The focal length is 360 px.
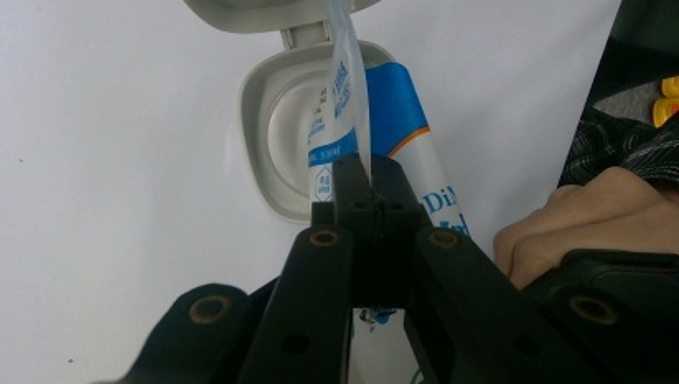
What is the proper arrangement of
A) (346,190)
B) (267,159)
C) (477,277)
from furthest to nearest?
(267,159)
(346,190)
(477,277)

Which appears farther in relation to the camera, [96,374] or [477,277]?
[96,374]

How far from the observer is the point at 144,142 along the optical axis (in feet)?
0.803

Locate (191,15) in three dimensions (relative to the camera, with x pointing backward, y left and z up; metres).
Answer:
(-0.241, 0.100, 0.119)

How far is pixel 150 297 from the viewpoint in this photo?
0.829 ft

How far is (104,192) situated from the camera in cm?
24.6

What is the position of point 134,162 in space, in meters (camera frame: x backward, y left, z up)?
(-0.245, 0.141, 0.020)

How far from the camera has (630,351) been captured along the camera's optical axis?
5.2 centimetres

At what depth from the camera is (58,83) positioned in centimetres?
23.9

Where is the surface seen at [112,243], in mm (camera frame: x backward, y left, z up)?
(-248, 158, -36)

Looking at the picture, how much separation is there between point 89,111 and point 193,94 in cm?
7.1

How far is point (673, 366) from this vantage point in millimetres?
50

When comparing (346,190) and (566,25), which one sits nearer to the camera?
(346,190)

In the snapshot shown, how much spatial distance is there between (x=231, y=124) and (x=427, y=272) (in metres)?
0.208

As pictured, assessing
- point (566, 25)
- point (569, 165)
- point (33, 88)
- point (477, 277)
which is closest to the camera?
point (477, 277)

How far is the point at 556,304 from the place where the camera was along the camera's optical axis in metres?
0.060

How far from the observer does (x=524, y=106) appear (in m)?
0.262

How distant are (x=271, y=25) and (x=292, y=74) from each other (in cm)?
2.5

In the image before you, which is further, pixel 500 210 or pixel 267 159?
pixel 500 210

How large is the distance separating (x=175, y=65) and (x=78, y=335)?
0.663 ft

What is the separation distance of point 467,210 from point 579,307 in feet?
0.686

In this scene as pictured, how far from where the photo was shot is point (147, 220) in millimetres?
249
